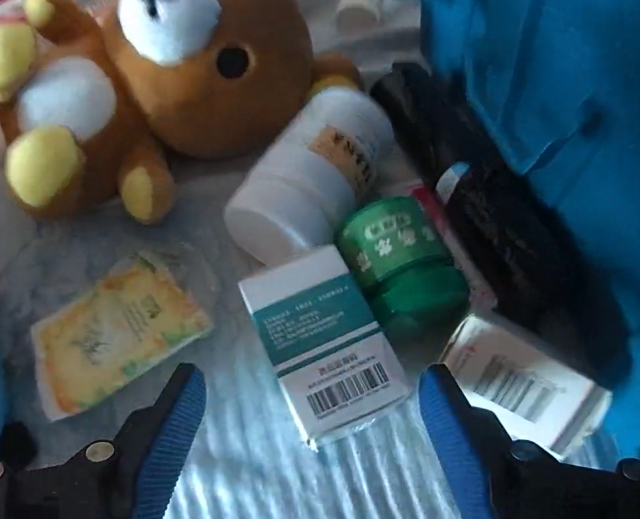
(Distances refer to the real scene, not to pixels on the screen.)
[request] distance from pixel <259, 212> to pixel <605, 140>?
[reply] Approximately 11.0 centimetres.
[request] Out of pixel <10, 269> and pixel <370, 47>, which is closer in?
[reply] Pixel <10, 269>.
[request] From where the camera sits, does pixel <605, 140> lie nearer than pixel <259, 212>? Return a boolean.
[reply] True
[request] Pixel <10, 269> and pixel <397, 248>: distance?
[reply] Approximately 18.9 centimetres.
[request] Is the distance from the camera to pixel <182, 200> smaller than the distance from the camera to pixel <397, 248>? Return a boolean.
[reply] False
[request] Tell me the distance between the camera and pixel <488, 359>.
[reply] Approximately 10.5 centimetres.
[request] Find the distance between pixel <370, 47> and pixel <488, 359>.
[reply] Approximately 20.6 centimetres.
